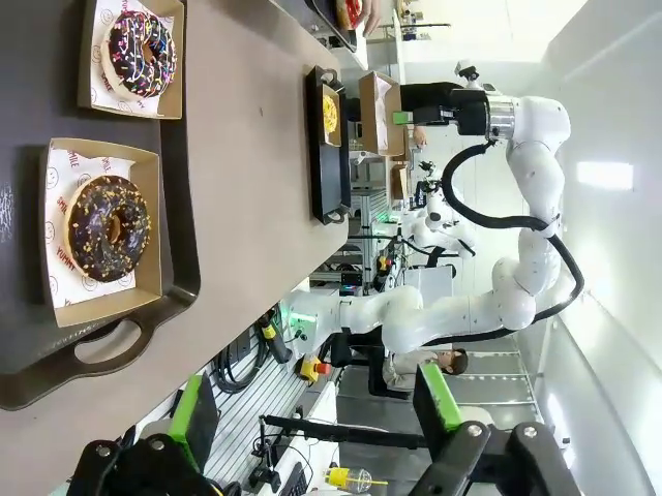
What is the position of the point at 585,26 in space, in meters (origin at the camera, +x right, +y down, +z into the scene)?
(2.390, -2.096, 2.348)

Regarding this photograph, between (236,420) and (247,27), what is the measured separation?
0.838m

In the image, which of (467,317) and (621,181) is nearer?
(467,317)

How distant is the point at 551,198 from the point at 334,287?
2.279m

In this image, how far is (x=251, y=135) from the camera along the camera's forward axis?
0.610 metres

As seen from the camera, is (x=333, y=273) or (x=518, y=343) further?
(x=518, y=343)

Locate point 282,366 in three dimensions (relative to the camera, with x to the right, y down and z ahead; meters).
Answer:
(-0.126, 0.338, 1.106)

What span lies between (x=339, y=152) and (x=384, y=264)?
1994mm

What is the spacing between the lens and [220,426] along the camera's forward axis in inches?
29.85

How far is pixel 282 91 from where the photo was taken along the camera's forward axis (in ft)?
2.383

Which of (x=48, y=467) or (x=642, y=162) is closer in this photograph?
(x=48, y=467)

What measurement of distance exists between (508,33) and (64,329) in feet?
15.480

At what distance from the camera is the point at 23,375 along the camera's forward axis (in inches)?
8.71

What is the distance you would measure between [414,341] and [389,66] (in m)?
3.537

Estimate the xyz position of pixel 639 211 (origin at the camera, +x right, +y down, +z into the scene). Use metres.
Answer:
(2.314, -0.324, 2.043)

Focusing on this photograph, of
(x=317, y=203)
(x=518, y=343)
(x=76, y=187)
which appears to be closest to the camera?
(x=76, y=187)

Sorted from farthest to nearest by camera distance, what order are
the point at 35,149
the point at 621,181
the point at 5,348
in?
1. the point at 621,181
2. the point at 35,149
3. the point at 5,348

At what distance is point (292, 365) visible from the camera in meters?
1.172

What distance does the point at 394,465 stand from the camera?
3141 millimetres

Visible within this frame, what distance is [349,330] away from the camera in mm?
1100

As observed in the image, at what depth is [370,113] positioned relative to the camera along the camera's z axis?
0.630 metres

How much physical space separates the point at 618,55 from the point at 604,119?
60.6 cm

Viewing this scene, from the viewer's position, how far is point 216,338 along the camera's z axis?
516 millimetres
